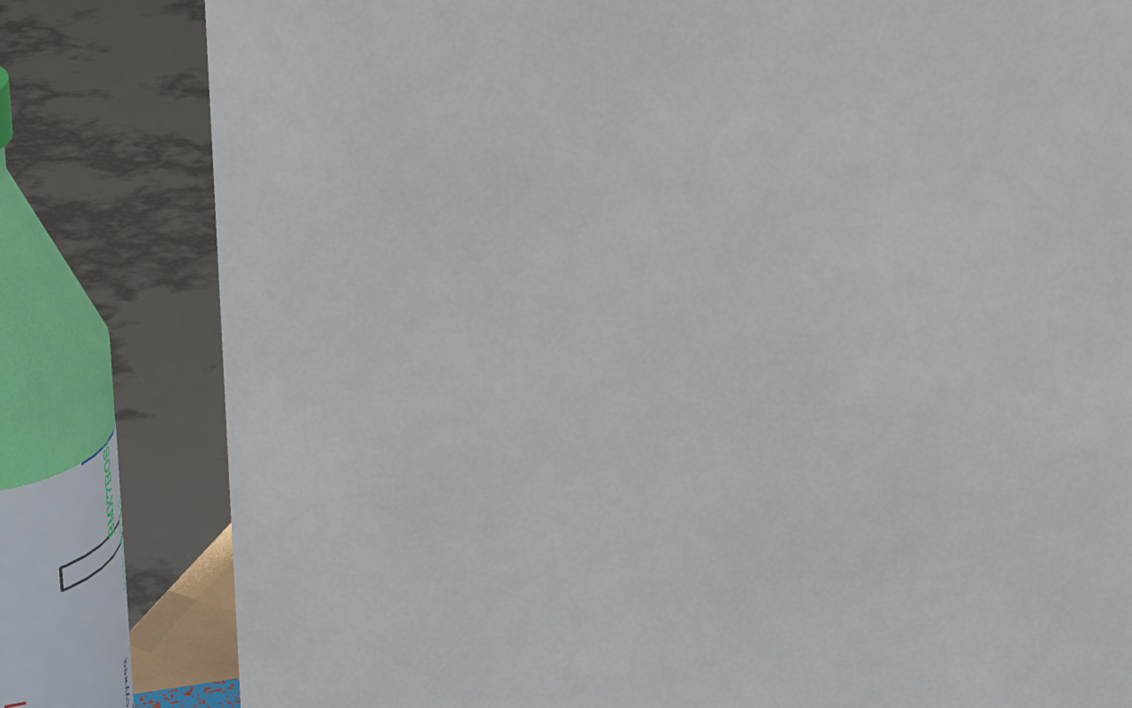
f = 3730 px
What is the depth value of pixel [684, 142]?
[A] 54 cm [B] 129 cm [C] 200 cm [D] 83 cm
A

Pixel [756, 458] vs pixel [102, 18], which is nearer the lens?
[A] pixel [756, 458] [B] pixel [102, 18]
A

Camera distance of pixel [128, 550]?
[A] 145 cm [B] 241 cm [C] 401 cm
B

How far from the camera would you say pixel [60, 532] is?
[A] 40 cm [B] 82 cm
B

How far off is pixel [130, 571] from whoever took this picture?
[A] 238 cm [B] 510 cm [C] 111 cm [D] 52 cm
A

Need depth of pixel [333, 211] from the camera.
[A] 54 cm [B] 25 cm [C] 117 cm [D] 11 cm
A

